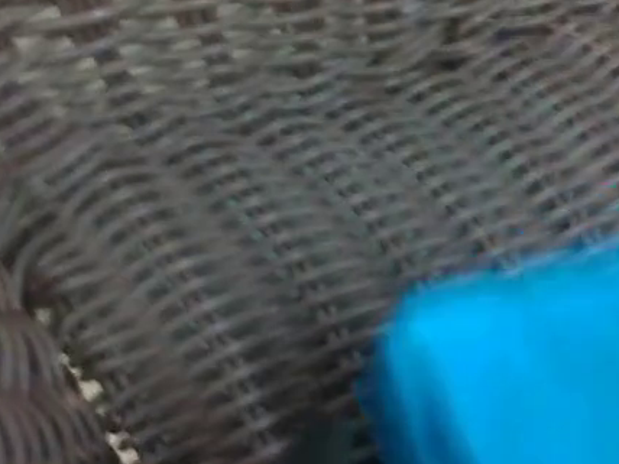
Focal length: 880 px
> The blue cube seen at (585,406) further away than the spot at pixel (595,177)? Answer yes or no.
no
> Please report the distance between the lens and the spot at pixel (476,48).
I'd estimate 0.226 metres.
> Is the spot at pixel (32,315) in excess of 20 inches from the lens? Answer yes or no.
no
